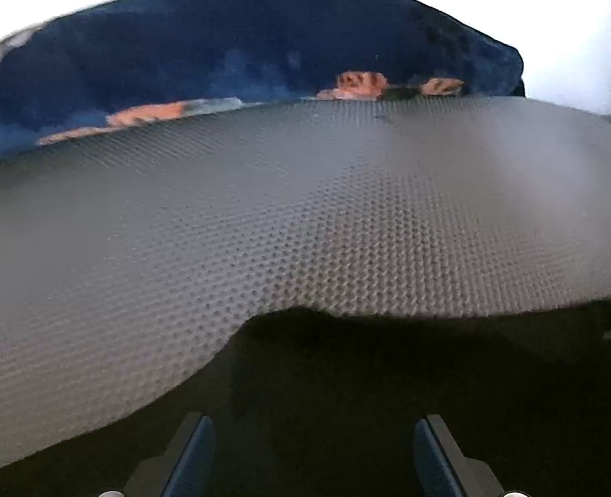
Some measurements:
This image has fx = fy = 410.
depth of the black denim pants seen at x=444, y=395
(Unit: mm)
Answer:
153 mm
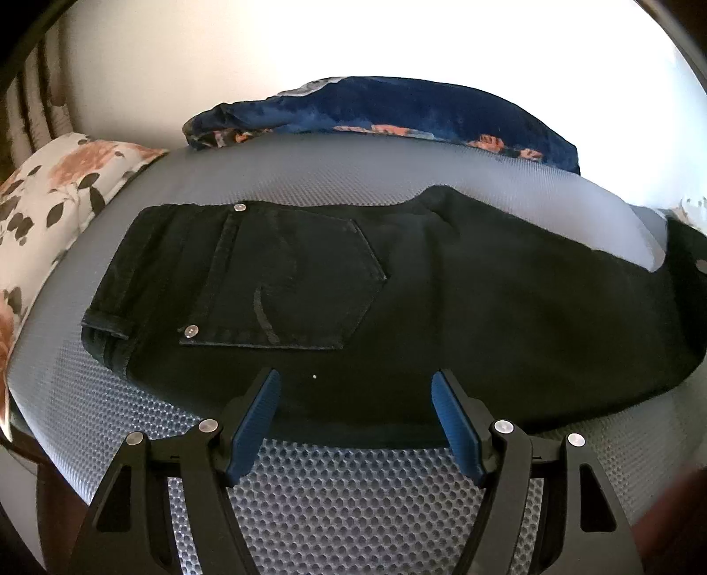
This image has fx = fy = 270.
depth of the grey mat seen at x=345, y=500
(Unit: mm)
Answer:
109 mm
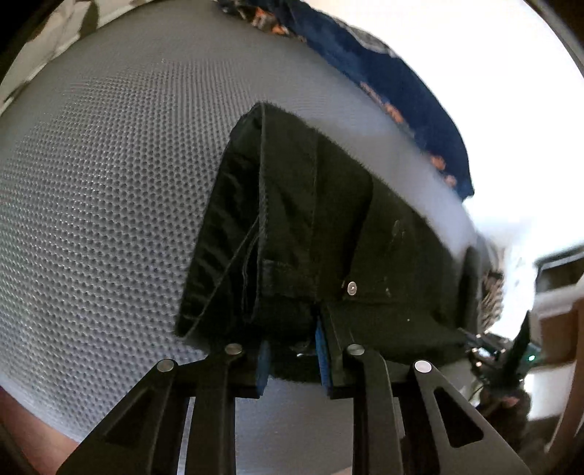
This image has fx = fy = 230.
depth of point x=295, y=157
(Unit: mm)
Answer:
142 mm
